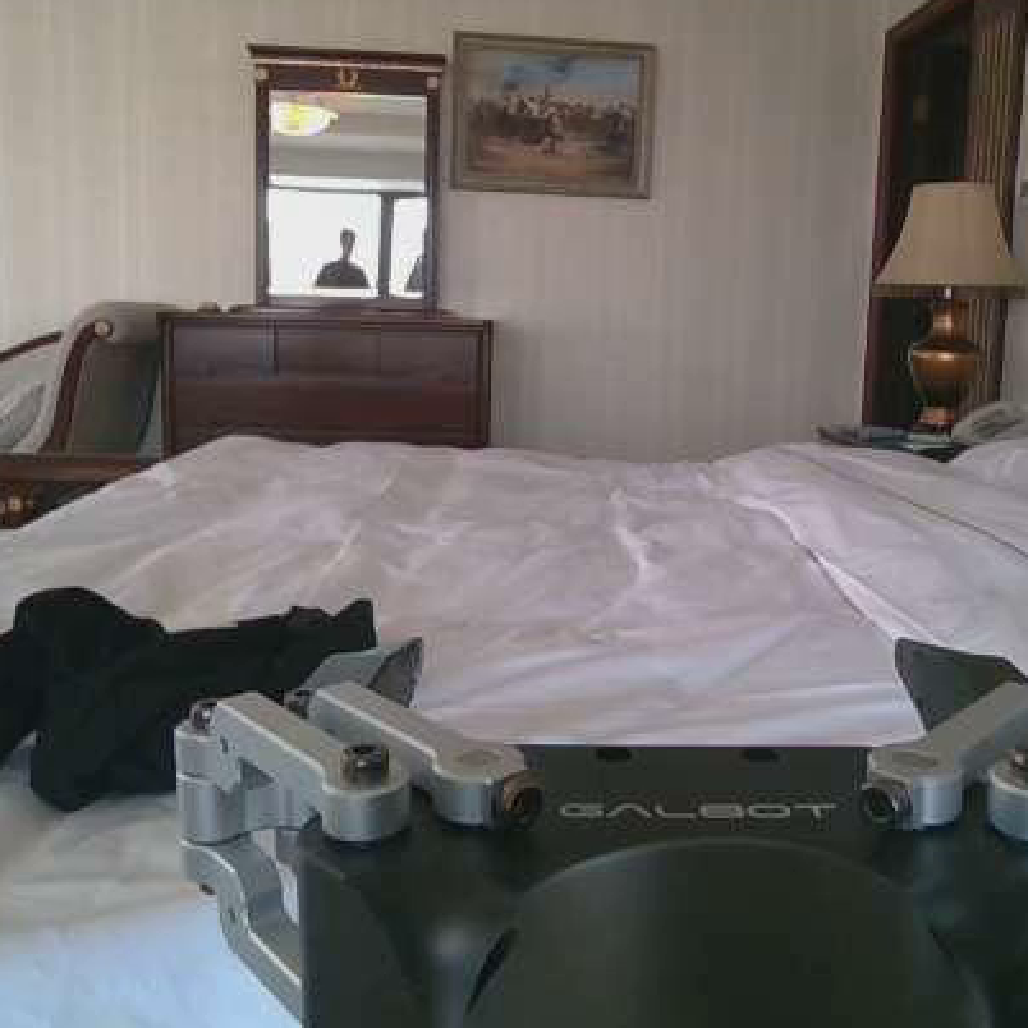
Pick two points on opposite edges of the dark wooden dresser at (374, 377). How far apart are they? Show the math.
Actual span ~ 106.5 cm
Opposite edges: (165, 383), (490, 375)
Span in the image = sqrt((490 - 165)**2 + (383 - 375)**2) = 325 px
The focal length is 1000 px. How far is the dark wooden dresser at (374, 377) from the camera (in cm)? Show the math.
Distance = focal length * actual span / span in the image = 1000 * 106.5 / 325 = 327.7 cm
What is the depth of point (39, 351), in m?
3.494
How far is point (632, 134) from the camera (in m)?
3.777
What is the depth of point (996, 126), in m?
2.899
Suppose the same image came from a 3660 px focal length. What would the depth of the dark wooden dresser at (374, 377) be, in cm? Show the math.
Distance = focal length * actual span / span in the image = 3660 * 106.5 / 325 = 1199.4 cm
